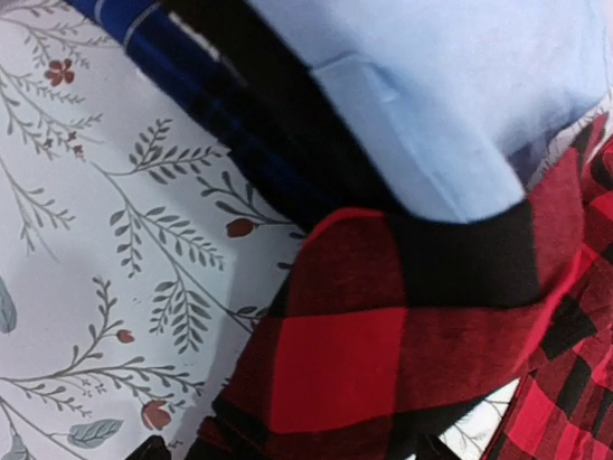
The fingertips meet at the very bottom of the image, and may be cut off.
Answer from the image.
Prompt: What's the sideways correction so the jaws line up with the cloth located at x=425, y=77? Report lengths in millimetres. Number only. Positive means right.
Response: 22

Prompt: Verify: TCP axis passes within 30 mm of the flannel shirt located at x=403, y=318.
Response: no

Prompt: how much further forward from fingertips to the flannel shirt located at x=403, y=318
Report lengths in millimetres. Number only.
Response: 15

